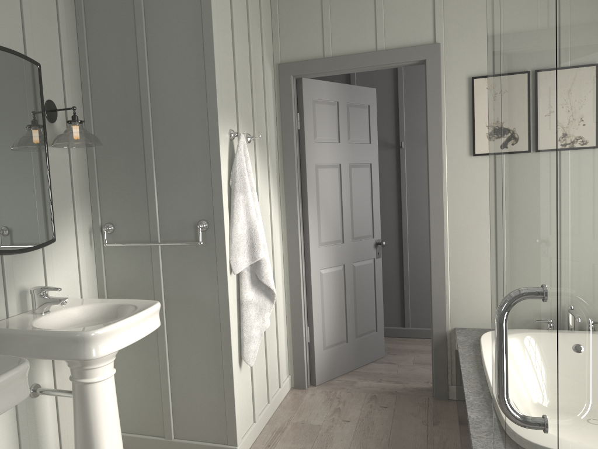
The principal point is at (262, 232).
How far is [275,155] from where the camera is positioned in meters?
3.40

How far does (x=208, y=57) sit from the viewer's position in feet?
8.09

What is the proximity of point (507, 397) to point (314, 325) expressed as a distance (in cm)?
277

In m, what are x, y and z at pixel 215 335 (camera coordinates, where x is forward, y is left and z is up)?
(2.61, 0.24, -0.52)

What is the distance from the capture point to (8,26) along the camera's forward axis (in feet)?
7.34

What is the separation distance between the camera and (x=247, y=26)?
2.94m

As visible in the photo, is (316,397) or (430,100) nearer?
(430,100)

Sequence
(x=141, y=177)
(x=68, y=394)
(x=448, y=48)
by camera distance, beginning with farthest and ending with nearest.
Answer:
(x=448, y=48) → (x=141, y=177) → (x=68, y=394)

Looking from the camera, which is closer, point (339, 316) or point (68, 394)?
point (68, 394)

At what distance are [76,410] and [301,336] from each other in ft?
5.60

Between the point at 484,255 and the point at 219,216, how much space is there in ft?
5.51

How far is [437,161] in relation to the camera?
3.13 m

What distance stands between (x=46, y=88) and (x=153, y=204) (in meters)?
0.74

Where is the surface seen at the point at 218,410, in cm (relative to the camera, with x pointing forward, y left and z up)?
(264, 23, -91)

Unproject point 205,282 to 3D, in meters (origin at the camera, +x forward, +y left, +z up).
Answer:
(2.59, 0.29, -0.25)

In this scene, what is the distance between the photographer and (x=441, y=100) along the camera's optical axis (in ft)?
10.2

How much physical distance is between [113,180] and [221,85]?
75 centimetres

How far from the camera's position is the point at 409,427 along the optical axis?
2.93 metres

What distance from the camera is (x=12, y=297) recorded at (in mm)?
2209

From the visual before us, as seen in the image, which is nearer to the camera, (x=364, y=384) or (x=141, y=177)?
(x=141, y=177)

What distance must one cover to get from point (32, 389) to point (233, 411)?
950 mm

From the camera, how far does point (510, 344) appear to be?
46.2 inches

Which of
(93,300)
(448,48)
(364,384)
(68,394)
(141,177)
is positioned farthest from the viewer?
(364,384)
